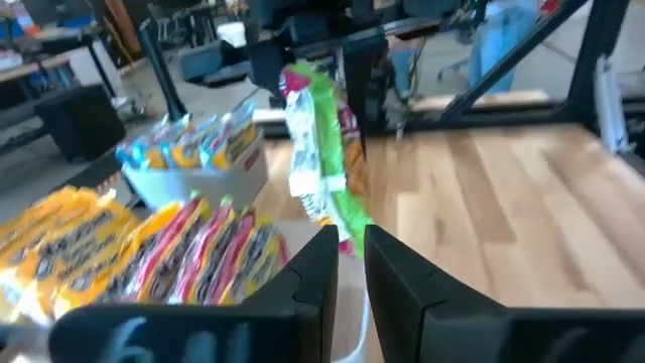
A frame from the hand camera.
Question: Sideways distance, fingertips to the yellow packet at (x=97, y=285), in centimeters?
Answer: 19.4 cm left

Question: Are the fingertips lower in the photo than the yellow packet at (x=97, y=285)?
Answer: no

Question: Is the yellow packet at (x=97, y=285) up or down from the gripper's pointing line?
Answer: down

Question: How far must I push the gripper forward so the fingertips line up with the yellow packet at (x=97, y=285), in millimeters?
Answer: 120 mm

